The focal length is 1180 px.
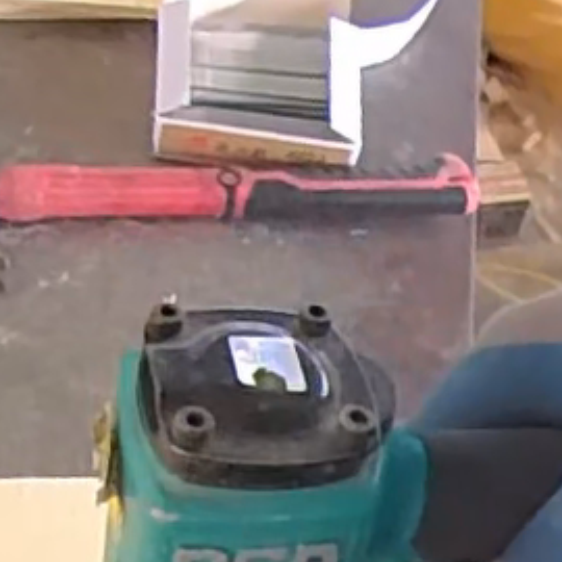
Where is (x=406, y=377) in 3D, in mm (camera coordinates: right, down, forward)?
(68, 53, 652)

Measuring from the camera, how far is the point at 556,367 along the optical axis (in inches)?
12.30

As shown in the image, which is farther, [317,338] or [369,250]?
[369,250]

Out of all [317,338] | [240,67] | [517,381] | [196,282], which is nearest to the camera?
[317,338]

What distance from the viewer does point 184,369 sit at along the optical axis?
10.16 inches

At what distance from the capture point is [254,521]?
0.256 meters

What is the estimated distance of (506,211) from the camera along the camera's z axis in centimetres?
179.3

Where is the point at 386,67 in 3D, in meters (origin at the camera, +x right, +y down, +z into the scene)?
(0.070, -0.143, 0.804)

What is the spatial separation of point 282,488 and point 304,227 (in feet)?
1.465

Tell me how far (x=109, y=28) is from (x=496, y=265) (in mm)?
1022

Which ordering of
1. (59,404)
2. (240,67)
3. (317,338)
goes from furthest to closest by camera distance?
(240,67)
(59,404)
(317,338)

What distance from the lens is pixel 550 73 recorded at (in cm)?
199.2

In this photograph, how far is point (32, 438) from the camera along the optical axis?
57.4cm

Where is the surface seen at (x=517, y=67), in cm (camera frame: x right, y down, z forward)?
(39.3, -35.7, 202.6)

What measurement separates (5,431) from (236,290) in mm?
155

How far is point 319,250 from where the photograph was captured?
0.685 m

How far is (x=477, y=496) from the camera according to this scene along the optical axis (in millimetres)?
295

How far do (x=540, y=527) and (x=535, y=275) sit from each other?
1.420m

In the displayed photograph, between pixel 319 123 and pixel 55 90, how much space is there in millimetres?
171

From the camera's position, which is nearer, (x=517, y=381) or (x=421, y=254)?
(x=517, y=381)

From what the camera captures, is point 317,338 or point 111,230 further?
point 111,230

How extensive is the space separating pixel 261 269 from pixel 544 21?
123.2 cm

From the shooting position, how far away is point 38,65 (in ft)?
2.522
